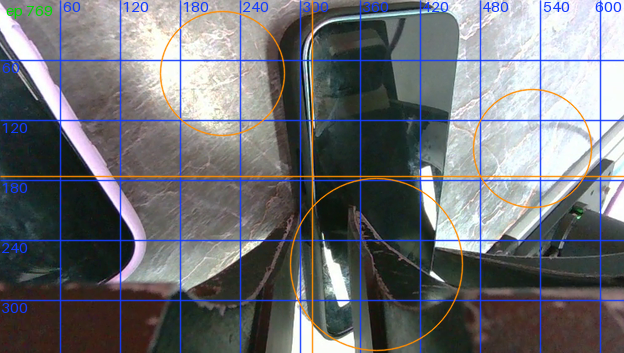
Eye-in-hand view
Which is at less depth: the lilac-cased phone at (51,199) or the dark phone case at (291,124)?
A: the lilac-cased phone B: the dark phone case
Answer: A
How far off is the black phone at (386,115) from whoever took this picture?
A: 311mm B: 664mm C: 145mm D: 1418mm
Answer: C
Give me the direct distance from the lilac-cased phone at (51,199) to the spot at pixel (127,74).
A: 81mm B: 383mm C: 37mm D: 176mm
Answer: C
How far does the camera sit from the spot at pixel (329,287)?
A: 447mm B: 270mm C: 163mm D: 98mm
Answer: C
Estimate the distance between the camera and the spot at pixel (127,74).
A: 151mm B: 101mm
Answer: B
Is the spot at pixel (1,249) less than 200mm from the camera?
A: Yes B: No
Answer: A
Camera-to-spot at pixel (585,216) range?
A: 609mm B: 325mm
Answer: B
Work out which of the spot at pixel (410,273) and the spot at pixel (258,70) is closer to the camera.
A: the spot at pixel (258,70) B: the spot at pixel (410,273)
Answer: B
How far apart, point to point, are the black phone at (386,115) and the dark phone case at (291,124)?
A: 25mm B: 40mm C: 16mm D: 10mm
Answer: B
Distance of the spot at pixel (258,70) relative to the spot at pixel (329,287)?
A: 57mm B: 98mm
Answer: B
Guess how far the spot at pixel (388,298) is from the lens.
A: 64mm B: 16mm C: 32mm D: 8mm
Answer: A
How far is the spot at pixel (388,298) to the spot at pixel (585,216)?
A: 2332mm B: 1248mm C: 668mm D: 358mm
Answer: D
